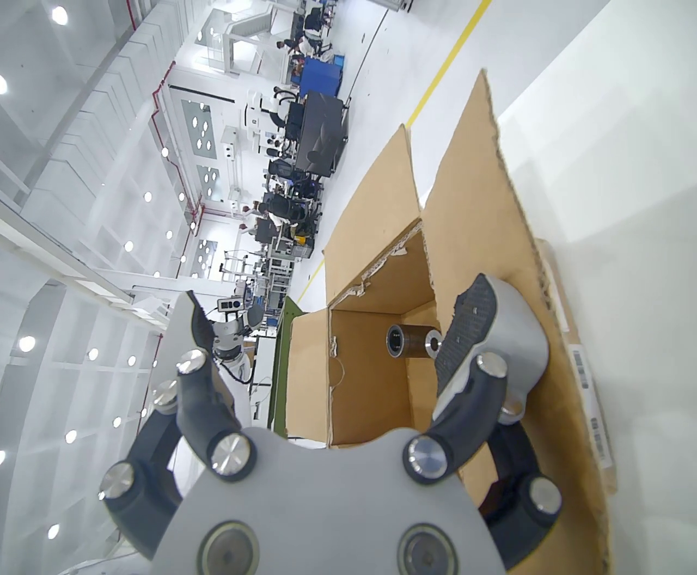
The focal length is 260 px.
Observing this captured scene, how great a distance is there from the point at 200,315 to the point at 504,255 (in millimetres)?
129

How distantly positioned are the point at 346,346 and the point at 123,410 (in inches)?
301.23

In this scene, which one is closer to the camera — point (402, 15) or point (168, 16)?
point (402, 15)

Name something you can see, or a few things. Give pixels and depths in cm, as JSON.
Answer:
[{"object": "white label", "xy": [586, 375], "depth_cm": 21.4}]

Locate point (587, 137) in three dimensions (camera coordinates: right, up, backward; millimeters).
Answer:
(249, 137, -231)

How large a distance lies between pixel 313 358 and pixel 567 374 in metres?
0.47

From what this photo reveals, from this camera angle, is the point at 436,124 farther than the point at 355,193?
Yes

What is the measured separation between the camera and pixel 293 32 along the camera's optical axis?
4.87m

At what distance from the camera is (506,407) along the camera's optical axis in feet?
0.24

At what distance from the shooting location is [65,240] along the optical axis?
3.88m

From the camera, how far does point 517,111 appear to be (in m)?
0.31

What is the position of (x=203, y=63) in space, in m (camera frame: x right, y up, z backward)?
(-3.061, 4.918, -5.731)

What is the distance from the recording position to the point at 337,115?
148.17 inches

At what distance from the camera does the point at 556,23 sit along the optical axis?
0.84 m

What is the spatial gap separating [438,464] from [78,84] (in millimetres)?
6203

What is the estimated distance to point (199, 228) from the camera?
24.317 ft

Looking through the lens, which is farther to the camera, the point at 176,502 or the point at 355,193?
the point at 355,193

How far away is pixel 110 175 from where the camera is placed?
4.49m
